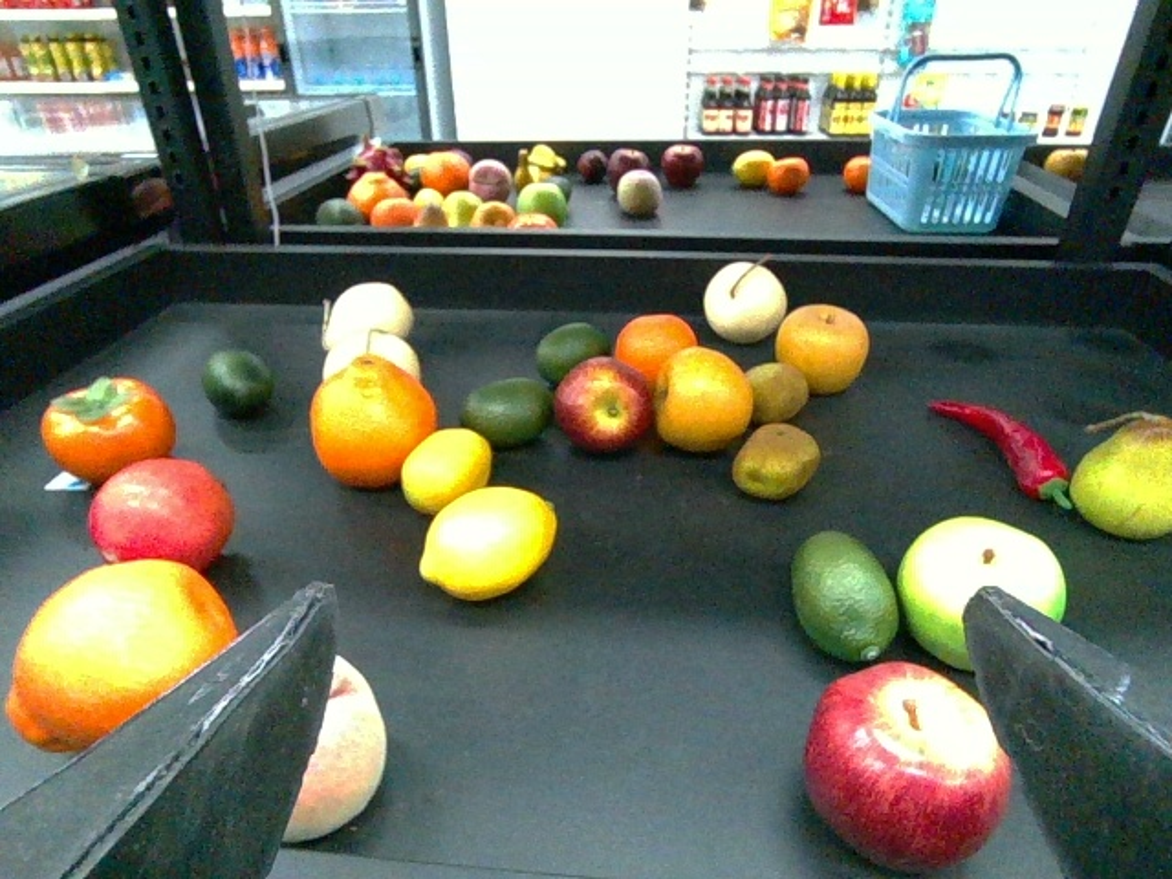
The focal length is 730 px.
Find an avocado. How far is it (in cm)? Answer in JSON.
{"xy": [843, 592], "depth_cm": 42.0}
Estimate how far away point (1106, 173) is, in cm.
84.0
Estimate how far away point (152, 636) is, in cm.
33.9
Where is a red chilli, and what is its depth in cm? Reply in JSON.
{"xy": [1024, 449], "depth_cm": 59.4}
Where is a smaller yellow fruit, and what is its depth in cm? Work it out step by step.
Location: (447, 469)
Opposite edges: (403, 490), (488, 443)
Span in the image = sqrt((488 - 403)^2 + (490 - 443)^2) = 97 px
True span: about 7.5 cm
Distance = focal length * true span / span in the image = 730 * 7.5 / 97 = 56.4 cm
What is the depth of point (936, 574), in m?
0.417
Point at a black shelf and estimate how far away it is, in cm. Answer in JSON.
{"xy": [625, 731], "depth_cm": 39.6}
